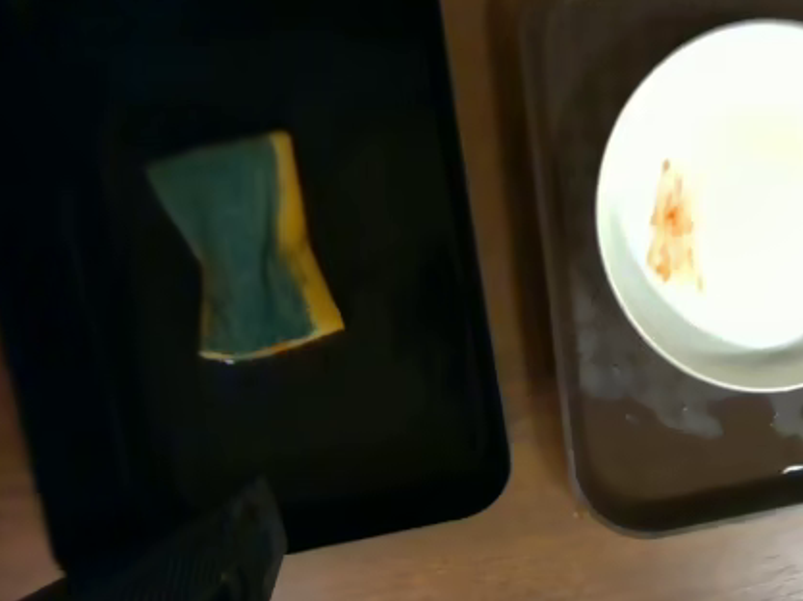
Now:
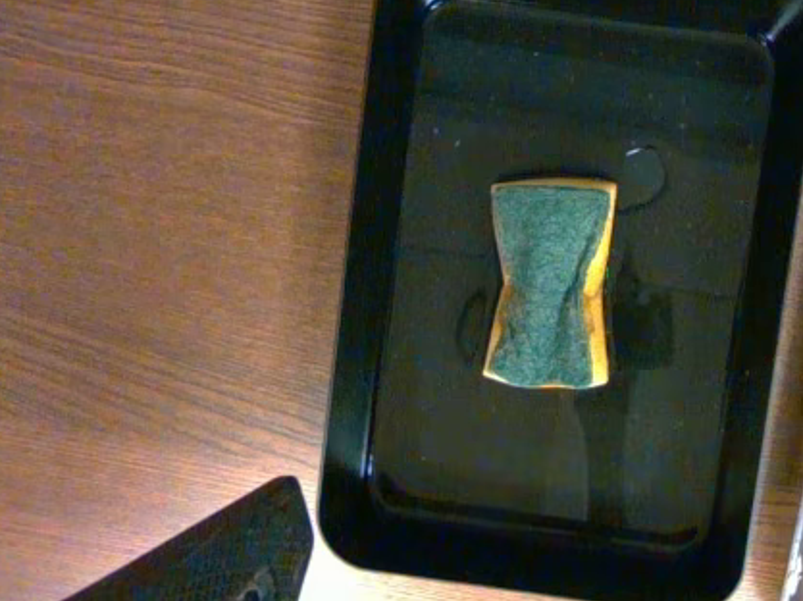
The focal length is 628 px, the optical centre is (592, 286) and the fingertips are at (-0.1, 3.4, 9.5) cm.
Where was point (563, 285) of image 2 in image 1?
[256, 244]
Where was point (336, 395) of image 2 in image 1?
[33, 428]
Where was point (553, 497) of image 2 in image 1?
[335, 455]
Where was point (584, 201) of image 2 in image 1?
[249, 155]
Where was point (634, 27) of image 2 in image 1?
out of view
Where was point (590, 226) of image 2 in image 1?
[265, 178]
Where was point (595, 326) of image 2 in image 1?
[309, 276]
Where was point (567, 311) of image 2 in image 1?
[267, 268]
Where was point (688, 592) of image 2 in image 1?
[480, 494]
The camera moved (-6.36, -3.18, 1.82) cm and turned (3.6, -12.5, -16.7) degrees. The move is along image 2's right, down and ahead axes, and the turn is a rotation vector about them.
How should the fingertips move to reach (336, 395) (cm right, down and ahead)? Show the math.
Same point in image 1: (33, 428)
Lens distortion: small
Without the rotation = (33, 428) rotated by (-3.6, 12.5, 16.7) degrees = (218, 319)
Parallax in x = 218 - 336 = -118 px
Pixels from centre = 218 - 592 = -374 px
Depth = (focal length · move right - pixels from centre · move ahead) / parallax = (628 · (-6.36) - (-374) · 1.82) / (-118) = (-3994.08 - (-680.68)) / (-118) = -3313.4 / (-118) = 28.1 cm
Right of the camera = (x - centre x) · depth / focal length = (336 - 592) · 28.1 / 628 = -11.5 cm
Down from the camera = (y - centre y) · depth / focal length = (395 - 286) · 28.1 / 628 = 4.9 cm
Offset = (right, down, depth) - fingertips = (-11.5, 4.9, 28.1) - (-0.1, 3.4, 9.5) = (-11.4, 1.5, 18.6) cm
Between the fingers? no
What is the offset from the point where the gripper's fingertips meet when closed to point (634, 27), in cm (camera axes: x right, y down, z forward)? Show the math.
Same point in image 1: out of view, so can't triangulate
Depth ≈ 29.8 cm
Right of the camera = (x - centre x) · depth / focal length = (634 - 592) · 29.8 / 628 = 2.0 cm
Down from the camera = (y - centre y) · depth / focal length = (27 - 286) · 29.8 / 628 = -12.3 cm
Offset = (right, down, depth) - fingertips = (2.0, -12.3, 29.8) - (-0.1, 3.4, 9.5) = (2.1, -15.7, 20.3) cm
Between the fingers? no
